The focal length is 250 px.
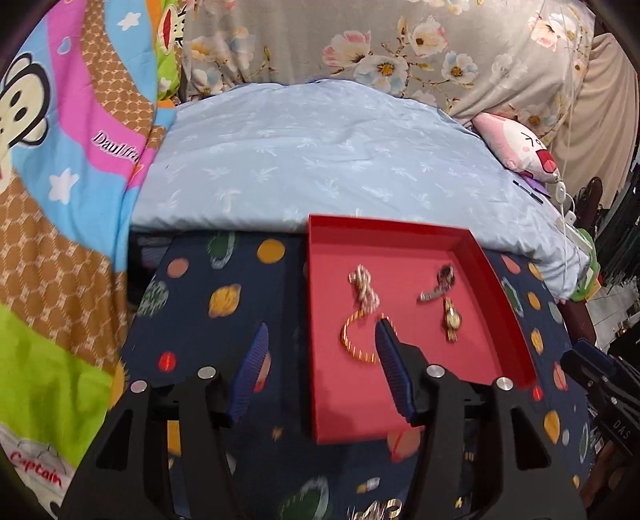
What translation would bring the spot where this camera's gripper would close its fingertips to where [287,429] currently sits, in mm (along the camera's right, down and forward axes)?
(-28, 111, 43)

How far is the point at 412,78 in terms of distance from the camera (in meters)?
0.75

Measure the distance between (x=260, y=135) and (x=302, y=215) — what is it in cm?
27.8

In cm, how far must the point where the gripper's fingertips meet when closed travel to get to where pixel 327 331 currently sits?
11.9

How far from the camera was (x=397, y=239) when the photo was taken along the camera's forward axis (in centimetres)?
32.3

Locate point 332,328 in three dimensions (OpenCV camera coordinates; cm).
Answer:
(1.2, 7.0, 24.6)

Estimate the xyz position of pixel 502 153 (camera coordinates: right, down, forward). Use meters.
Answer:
(0.694, -0.408, 0.681)

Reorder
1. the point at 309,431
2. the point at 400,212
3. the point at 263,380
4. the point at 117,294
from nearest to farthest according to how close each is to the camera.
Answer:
the point at 309,431 < the point at 263,380 < the point at 117,294 < the point at 400,212

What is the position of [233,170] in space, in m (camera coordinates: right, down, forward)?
(-0.139, -0.144, 0.359)

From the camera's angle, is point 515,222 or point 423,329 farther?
point 515,222

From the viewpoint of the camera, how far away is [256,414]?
18.0 centimetres

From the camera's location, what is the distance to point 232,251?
30.2 cm

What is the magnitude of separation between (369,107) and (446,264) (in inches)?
26.87

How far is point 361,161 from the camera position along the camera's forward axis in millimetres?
433

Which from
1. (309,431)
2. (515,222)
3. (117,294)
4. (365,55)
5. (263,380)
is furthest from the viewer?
(365,55)

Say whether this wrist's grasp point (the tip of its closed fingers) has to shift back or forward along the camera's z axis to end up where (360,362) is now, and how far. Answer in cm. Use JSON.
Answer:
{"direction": "forward", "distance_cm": 9.3}

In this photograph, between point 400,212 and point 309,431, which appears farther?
point 400,212

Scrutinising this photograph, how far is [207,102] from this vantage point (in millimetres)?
603

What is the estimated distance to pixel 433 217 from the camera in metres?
0.35

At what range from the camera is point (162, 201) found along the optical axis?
29.3cm

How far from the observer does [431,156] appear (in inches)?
21.28

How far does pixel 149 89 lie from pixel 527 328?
88.3cm

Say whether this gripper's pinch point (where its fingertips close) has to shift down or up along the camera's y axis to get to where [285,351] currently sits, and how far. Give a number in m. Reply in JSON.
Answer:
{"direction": "down", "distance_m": 0.053}

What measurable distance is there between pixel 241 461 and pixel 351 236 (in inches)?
11.08

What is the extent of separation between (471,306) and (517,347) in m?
0.09

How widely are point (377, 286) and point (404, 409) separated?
0.743 ft

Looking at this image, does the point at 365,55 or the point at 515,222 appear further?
the point at 365,55
